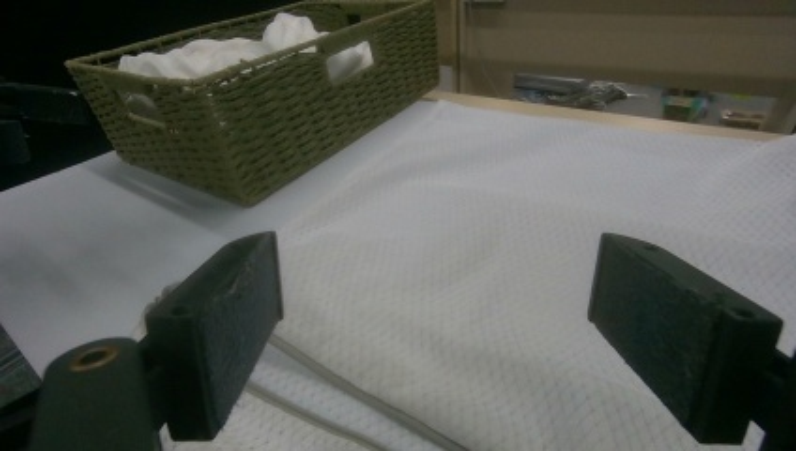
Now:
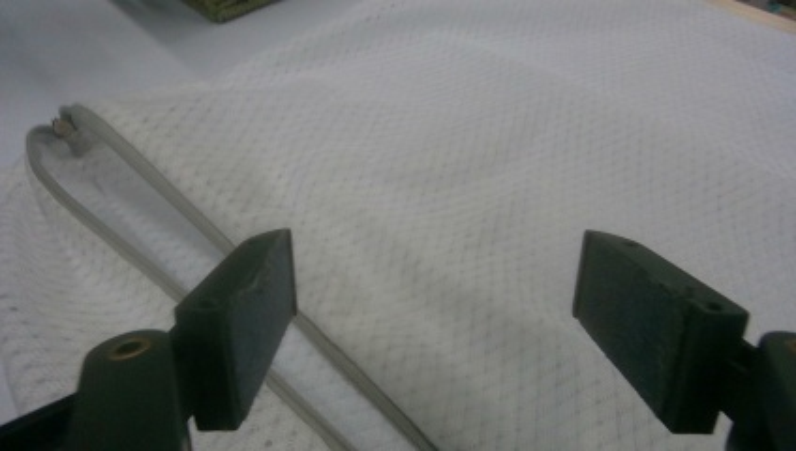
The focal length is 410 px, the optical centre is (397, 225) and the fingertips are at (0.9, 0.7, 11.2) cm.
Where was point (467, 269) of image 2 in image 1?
[476, 336]
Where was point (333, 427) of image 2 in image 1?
out of view
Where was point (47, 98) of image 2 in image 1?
[135, 291]
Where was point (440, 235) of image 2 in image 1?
[451, 318]
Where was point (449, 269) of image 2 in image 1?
[464, 339]
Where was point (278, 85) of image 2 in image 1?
[307, 240]
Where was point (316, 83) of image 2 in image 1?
[334, 234]
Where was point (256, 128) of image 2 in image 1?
[303, 273]
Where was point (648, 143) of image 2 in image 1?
[579, 224]
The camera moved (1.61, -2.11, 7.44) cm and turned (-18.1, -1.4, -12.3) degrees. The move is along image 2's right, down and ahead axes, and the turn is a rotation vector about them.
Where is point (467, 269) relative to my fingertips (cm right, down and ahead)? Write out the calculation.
Same point in image 1: (476, 336)
Lens distortion: small
With the camera's turn undone = (476, 336) rotated by (18.1, 1.4, 12.3) degrees = (472, 220)
Shift in y = 220 - 269 = -49 px
Pixels from centre = 220 - 225 = -5 px
Depth = (focal length * move down - pixels from centre * move ahead) / shift = (410 * (-2.11) - (-5) * 7.44) / (-49) = (-865.1 - (-37.2)) / (-49) = -827.9 / (-49) = 16.9 cm
Right of the camera = (x - centre x) * depth / focal length = (467 - 397) * 16.9 / 410 = 2.9 cm
Down from the camera = (y - centre y) * depth / focal length = (269 - 225) * 16.9 / 410 = 1.8 cm
Offset = (right, down, depth) - fingertips = (2.9, 1.8, 16.9) - (0.9, 0.7, 11.2) = (2.0, 1.1, 5.7) cm
Is that point where the fingertips would close? no
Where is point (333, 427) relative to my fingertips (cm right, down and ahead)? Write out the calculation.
Same point in image 1: out of view, so can't triangulate
Estimated depth: about 13.7 cm
Right of the camera = (x - centre x) * depth / focal length = (333 - 397) * 13.7 / 410 = -2.1 cm
Down from the camera = (y - centre y) * depth / focal length = (427 - 225) * 13.7 / 410 = 6.7 cm
Offset = (right, down, depth) - fingertips = (-2.1, 6.7, 13.7) - (0.9, 0.7, 11.2) = (-3.0, 6.0, 2.5) cm
Is that point where the fingertips would close? no
